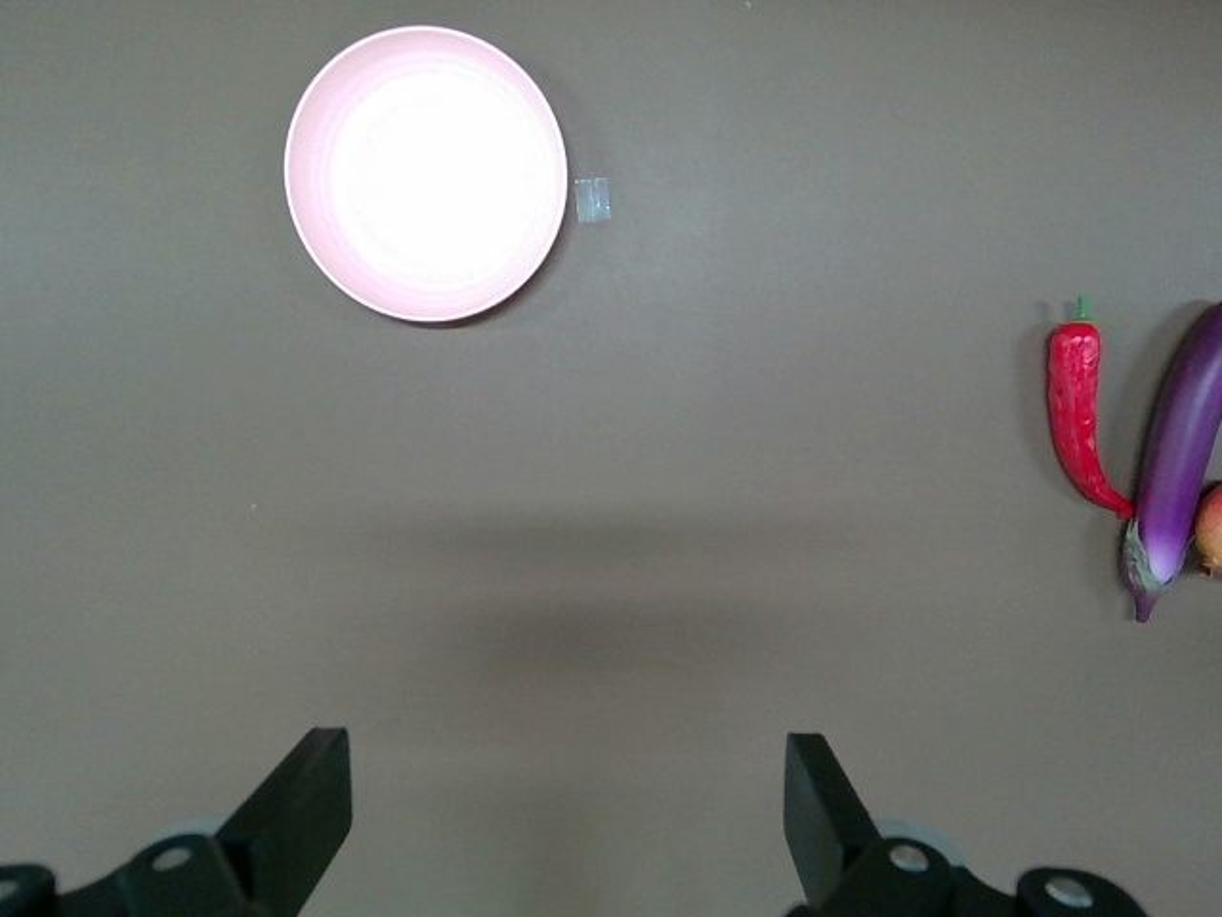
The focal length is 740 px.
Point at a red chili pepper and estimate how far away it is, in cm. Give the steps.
Location: (1075, 348)
Opposite edges: (1064, 325), (1099, 503)
Span in the image = sqrt((1099 - 1064)^2 + (503 - 325)^2) = 181 px
Actual span: about 14.0 cm
Distance from the camera = focal length * actual span / span in the image = 740 * 14.0 / 181 = 57.2 cm
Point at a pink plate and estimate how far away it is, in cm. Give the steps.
Location: (426, 172)
Opposite edges: (285, 174), (566, 174)
Span in the image = 566 - 285 = 281 px
Actual span: about 19.4 cm
Distance from the camera = focal length * actual span / span in the image = 740 * 19.4 / 281 = 51.1 cm
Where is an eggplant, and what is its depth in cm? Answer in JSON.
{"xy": [1177, 447], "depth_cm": 53.3}
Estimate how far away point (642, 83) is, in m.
0.525
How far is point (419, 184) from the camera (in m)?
0.530
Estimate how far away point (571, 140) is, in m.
0.532
